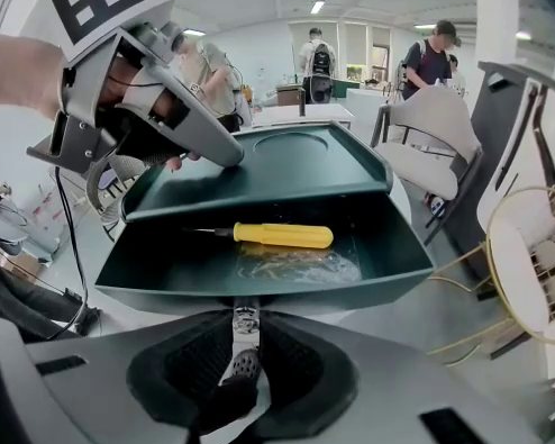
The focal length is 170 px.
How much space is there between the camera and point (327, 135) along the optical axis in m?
0.20

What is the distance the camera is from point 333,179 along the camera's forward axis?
0.440 ft

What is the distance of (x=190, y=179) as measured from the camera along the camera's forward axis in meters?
0.15

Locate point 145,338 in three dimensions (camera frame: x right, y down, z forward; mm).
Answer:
(-56, 53, 51)

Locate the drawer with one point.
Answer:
[262, 297]

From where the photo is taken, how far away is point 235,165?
0.529 feet

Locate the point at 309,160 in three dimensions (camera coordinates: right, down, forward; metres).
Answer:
(0.031, -0.059, 0.158)

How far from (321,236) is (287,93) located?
3380mm

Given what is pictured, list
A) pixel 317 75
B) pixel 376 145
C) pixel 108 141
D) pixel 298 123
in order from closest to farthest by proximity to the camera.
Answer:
pixel 108 141
pixel 376 145
pixel 298 123
pixel 317 75

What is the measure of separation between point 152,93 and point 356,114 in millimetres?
4045

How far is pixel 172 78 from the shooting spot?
0.236ft

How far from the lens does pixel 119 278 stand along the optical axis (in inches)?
4.24

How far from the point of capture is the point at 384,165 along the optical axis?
5.01 inches

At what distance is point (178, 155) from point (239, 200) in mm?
83

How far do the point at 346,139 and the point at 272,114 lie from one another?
4.110 feet

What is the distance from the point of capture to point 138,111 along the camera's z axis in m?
0.08

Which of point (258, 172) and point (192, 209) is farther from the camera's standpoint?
point (258, 172)

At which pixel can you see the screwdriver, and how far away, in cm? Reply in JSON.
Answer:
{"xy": [283, 235], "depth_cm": 15.4}

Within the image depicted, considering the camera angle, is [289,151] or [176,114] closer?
[176,114]
